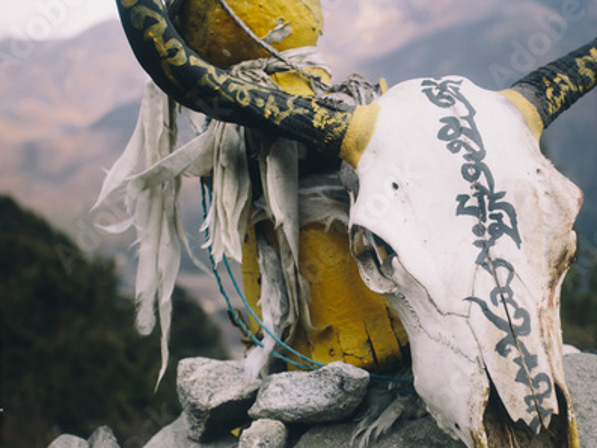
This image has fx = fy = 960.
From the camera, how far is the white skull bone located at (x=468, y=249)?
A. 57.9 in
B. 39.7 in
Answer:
B
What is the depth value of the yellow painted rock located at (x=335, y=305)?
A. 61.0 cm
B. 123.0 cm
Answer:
B
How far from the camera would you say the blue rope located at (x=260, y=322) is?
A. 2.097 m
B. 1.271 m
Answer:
B
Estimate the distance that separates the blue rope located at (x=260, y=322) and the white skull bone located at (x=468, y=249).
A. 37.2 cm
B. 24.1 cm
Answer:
A
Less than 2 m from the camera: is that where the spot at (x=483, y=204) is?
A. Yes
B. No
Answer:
A
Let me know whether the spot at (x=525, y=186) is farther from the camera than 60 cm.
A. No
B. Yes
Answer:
B
